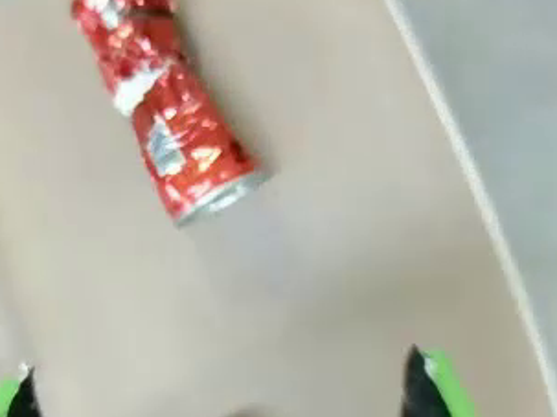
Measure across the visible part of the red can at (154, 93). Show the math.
True size ≈ 4.1 cm
Opposite edges: (120, 111), (195, 73)
Apparent size = √((195 − 120)² + (111 − 73)²) = 84 px
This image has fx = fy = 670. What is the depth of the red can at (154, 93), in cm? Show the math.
Depth = focal length × true size ÷ apparent size = 670 × 4.1 ÷ 84 = 32.7 cm
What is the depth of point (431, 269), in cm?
32.5
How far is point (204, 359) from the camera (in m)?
0.358
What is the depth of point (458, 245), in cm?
32.1
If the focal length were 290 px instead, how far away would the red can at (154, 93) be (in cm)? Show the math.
Depth = focal length × true size ÷ apparent size = 290 × 4.1 ÷ 84 = 14.2 cm
